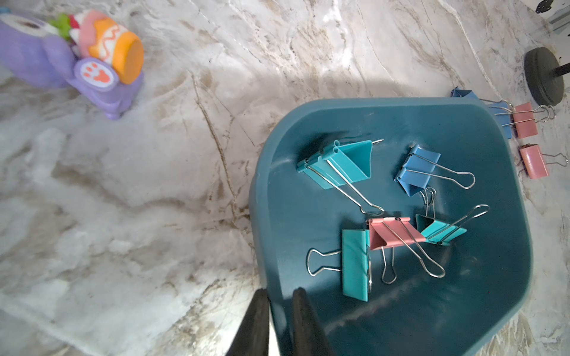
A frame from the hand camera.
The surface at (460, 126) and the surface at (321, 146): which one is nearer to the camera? The surface at (321, 146)
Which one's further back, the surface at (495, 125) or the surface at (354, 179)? The surface at (495, 125)
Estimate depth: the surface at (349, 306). 16.7cm
